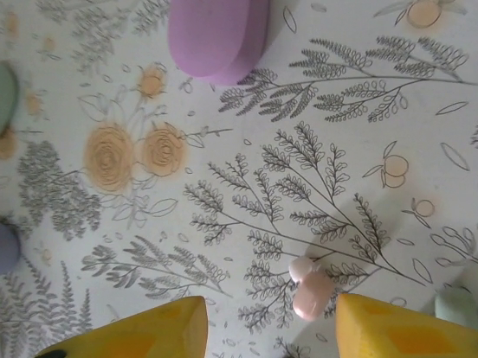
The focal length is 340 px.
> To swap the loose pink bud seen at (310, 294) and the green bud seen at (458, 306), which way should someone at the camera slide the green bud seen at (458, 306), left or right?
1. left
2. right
1. left
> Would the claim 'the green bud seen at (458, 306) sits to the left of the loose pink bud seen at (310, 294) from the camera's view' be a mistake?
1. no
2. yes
2. yes
